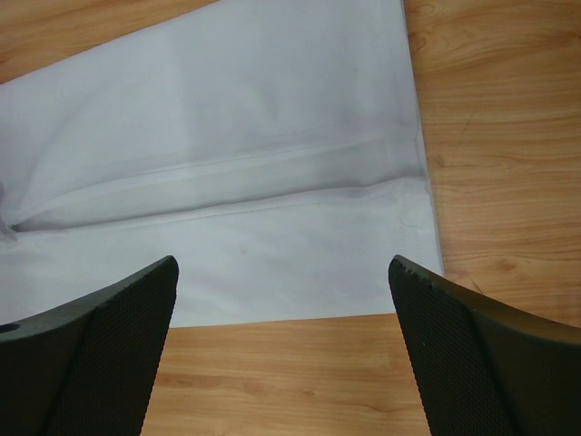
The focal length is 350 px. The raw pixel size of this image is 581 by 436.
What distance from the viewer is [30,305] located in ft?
1.13

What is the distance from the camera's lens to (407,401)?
27.4 cm

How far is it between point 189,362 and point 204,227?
0.429ft

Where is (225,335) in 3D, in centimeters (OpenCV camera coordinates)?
(-5.2, 10.2, 30.0)

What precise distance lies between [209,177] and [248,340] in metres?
0.14

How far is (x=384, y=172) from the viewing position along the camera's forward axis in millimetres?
238

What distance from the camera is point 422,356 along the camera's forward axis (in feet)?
0.38

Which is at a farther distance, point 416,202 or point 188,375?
point 188,375

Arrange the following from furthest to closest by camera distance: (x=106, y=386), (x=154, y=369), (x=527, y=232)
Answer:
1. (x=527, y=232)
2. (x=154, y=369)
3. (x=106, y=386)

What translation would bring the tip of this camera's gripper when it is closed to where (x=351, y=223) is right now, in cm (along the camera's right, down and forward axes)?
(4.8, -1.5, 10.2)

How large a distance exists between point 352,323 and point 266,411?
12.0cm

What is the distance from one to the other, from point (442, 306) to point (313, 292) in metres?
0.17

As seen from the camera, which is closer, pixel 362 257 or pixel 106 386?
pixel 106 386

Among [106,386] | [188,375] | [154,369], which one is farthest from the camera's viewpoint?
[188,375]

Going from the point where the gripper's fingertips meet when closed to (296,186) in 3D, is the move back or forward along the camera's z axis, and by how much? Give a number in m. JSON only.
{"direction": "forward", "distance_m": 0.105}

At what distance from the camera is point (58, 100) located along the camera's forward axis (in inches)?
11.12

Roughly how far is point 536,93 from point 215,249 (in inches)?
9.45

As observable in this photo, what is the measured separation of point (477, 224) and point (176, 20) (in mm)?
251

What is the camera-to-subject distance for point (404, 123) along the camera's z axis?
227mm

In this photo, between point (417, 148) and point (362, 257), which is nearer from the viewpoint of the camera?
point (417, 148)

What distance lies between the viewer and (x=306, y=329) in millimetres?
280

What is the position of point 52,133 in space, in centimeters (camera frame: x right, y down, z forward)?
(-19.6, -6.9, 29.0)

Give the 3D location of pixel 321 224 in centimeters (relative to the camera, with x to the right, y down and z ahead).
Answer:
(2.6, 0.6, 25.7)

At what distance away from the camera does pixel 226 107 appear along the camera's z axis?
25.2 cm

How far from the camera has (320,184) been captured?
0.25 meters

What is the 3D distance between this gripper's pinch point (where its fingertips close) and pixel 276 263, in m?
0.12

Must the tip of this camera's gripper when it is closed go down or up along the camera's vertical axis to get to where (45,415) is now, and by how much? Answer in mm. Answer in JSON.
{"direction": "down", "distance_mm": 19}
